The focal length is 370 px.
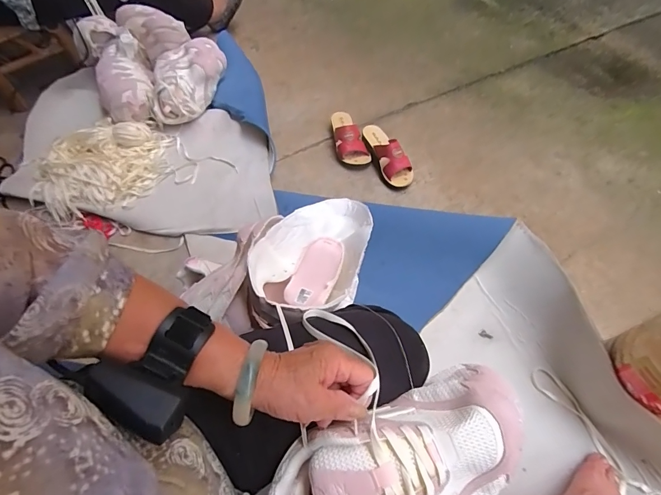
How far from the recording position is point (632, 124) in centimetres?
111.5

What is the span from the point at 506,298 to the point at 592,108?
78.6 cm

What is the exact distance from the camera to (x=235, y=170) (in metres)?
1.015

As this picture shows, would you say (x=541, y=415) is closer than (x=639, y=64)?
Yes

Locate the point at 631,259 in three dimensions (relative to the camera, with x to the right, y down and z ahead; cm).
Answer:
(71.1, 2.8, 87.0)

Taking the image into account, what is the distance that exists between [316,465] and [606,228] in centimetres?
96.0

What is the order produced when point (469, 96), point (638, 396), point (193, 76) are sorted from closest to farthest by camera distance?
point (638, 396) < point (193, 76) < point (469, 96)

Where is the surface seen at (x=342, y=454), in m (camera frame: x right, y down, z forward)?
(0.010, 0.178, 0.317)

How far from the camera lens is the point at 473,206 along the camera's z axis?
3.172ft

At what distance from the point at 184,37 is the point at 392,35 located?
0.732m

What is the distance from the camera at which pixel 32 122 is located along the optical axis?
3.860 ft

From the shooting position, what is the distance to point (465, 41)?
1.362m

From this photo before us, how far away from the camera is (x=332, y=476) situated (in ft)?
1.019

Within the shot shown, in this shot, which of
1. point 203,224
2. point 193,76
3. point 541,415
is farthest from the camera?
point 193,76

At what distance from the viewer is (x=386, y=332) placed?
16.10 inches

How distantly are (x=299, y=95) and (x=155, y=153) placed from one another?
493 mm

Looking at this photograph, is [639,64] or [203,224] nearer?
[203,224]

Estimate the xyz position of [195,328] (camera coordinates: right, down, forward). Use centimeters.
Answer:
(-10.5, 6.3, 28.5)

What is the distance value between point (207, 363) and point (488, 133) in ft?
3.569

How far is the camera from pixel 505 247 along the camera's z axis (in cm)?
84.7

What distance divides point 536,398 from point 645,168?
0.774 meters

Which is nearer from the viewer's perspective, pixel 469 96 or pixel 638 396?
pixel 638 396

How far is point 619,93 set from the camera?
118.8 cm
